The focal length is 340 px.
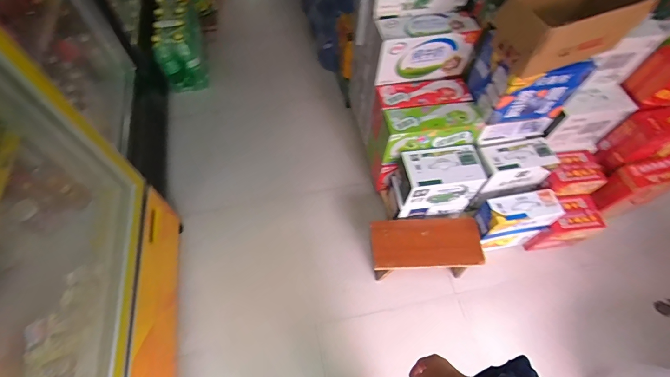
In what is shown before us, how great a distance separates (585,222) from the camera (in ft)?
4.44

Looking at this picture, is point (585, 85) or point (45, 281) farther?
point (585, 85)

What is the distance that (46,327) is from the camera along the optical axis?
749mm

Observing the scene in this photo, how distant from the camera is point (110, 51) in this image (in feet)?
4.49

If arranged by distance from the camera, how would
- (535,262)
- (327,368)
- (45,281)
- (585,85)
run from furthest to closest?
(535,262) > (327,368) > (585,85) > (45,281)

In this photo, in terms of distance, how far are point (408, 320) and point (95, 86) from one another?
1556 millimetres

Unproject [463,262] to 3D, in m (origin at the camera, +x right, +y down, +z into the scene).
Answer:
(0.508, 0.293, 1.338)

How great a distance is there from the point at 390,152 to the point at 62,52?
50.08 inches

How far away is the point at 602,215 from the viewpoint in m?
1.42

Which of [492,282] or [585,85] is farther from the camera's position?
[492,282]

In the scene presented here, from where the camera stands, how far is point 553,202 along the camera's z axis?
1.32 m

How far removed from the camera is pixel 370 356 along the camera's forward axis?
1405 millimetres

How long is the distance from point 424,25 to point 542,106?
0.52 m

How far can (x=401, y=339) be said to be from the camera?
1.43m

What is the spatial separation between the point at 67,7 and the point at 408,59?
48.33 inches

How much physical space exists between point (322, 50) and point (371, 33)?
0.78 metres

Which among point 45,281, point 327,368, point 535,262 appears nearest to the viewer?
point 45,281

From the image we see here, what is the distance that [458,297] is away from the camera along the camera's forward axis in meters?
1.49

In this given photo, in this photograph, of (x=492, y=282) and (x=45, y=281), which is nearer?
(x=45, y=281)

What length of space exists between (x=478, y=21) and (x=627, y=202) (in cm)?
95.0

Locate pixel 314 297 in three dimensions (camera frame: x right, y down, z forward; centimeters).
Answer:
(-8.9, 48.1, 148.7)

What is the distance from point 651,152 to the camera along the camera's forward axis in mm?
1284

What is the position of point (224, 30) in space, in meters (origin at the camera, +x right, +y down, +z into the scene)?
(-0.844, -1.205, 2.577)
